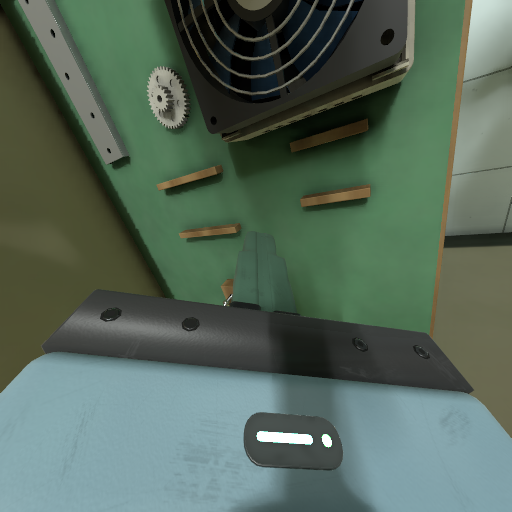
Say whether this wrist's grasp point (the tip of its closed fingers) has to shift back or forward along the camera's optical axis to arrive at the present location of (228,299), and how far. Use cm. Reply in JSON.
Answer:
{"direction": "forward", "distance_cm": 14.9}

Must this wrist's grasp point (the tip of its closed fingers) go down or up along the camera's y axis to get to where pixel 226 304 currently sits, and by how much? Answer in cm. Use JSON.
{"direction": "down", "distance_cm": 7.7}

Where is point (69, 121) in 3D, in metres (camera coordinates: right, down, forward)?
(-0.271, -0.196, 0.304)

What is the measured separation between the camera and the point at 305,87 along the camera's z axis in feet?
0.386

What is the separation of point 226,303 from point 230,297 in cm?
1.4

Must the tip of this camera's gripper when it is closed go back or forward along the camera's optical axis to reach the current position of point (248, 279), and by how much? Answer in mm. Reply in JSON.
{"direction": "back", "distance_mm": 54}

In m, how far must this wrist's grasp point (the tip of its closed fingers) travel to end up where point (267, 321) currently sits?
0.093

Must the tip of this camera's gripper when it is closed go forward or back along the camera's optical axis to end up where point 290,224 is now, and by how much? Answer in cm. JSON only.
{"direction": "forward", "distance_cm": 8.3}

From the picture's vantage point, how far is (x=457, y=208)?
0.791 m

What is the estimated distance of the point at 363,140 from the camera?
0.170m

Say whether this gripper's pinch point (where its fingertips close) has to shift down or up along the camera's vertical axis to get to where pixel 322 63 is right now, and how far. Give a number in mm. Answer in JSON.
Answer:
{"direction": "up", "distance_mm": 103}

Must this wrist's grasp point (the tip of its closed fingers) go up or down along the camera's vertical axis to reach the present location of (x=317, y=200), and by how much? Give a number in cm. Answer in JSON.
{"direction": "up", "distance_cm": 4.4}

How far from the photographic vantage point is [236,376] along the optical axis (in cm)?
4.8

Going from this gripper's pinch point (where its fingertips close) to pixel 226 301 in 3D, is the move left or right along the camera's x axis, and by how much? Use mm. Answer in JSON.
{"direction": "left", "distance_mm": 43}

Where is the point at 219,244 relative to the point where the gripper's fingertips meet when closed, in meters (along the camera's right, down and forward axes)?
(-0.053, -0.008, 0.146)

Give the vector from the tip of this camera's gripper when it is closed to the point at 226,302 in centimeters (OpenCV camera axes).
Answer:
(-4.3, 7.4, 14.1)

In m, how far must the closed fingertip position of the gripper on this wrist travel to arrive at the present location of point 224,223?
0.135

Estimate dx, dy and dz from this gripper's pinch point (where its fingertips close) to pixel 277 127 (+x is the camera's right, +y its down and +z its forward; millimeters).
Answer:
(18, -105, 32)
